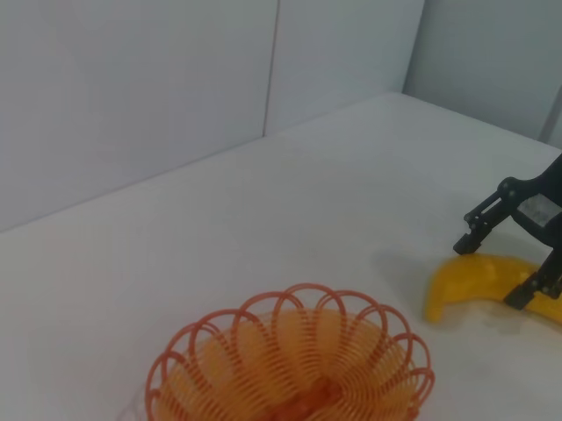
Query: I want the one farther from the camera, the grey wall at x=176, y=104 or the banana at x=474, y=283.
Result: the grey wall
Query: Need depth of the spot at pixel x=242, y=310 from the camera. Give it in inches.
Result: roughly 13.5 inches
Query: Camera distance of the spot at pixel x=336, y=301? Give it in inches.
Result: roughly 14.5 inches
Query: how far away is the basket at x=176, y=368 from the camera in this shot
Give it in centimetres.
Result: roughly 31.0 centimetres
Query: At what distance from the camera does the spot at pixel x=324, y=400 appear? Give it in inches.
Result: roughly 13.2 inches
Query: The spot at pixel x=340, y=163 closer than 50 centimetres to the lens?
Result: nope
